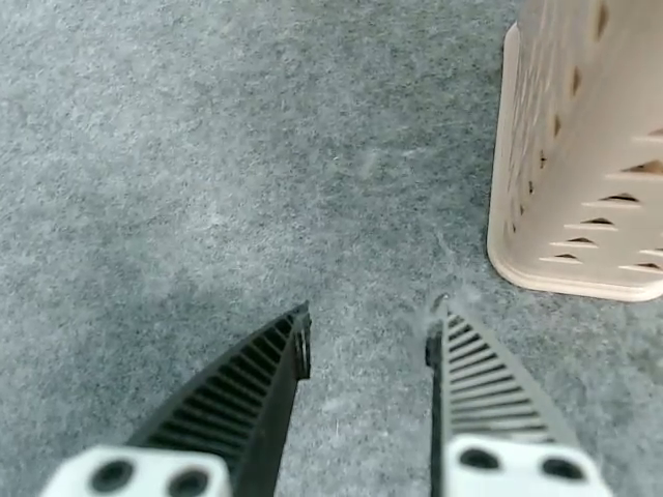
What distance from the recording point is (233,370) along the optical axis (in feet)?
0.343

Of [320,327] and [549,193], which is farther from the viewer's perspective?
[320,327]

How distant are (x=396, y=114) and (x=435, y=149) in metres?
0.028

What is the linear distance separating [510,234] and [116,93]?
228 millimetres

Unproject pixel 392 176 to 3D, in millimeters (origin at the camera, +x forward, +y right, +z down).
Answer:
(219, 29, -33)

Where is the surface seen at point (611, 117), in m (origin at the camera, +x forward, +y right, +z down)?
(0.095, 0.057, -0.026)

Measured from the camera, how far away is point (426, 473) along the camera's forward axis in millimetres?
173

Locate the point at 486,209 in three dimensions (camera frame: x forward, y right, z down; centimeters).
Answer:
(20.5, 6.9, -1.7)

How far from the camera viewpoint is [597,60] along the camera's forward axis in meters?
0.089

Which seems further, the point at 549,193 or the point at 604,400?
the point at 604,400

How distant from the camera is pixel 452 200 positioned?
0.688ft

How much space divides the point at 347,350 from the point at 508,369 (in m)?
0.105

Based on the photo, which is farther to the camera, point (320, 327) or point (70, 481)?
point (320, 327)

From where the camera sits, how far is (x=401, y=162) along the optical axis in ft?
0.725

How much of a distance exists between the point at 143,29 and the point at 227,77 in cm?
7.2

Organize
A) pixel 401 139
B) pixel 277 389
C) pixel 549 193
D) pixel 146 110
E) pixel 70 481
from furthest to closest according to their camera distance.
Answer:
pixel 146 110 → pixel 401 139 → pixel 549 193 → pixel 277 389 → pixel 70 481

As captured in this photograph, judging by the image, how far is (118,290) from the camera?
0.224 metres

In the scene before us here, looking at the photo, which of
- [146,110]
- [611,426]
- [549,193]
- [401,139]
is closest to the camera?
[549,193]

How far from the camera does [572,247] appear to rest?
0.509ft

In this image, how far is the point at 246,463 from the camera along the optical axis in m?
0.081

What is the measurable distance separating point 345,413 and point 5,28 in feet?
1.082

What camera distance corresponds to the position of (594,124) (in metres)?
0.100

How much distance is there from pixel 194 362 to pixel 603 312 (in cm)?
16.9
